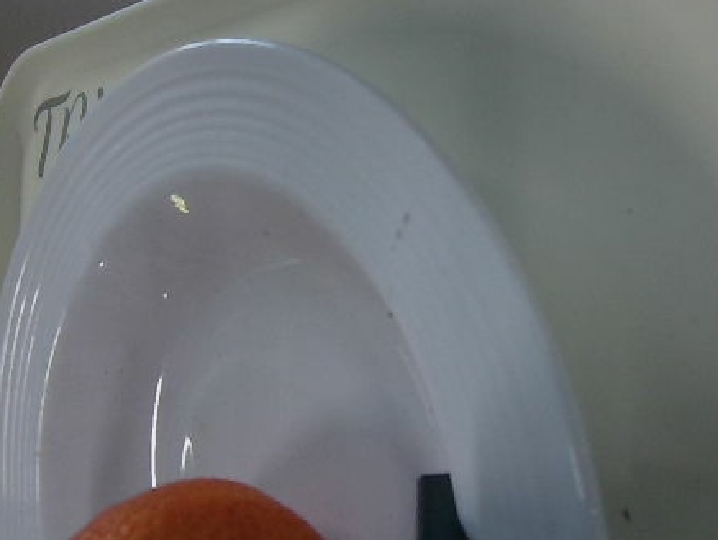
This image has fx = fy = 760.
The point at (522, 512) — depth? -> 11.5 cm
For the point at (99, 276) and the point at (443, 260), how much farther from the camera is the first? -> 9.8 cm
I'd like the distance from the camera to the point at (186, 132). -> 18.6 cm
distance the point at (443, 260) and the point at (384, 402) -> 6.0 cm
